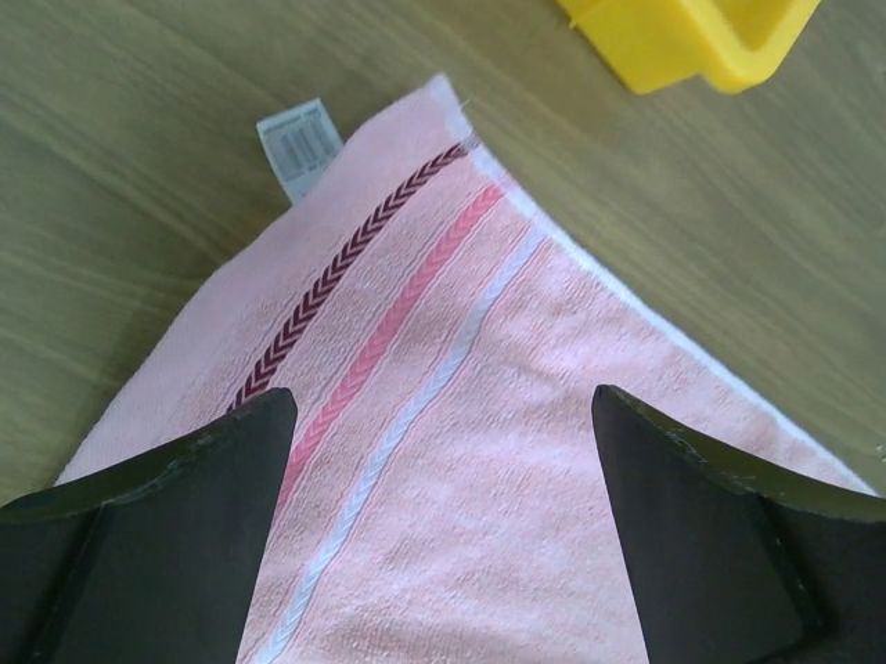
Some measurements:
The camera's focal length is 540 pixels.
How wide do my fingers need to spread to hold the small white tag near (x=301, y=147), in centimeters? Something like 2.8cm.
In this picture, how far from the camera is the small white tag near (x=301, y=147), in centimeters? 19.7cm, roughly.
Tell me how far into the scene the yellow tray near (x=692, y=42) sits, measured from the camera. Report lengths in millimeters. Around 192mm.
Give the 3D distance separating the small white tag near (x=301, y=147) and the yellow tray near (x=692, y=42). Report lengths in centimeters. roughly 14.7cm
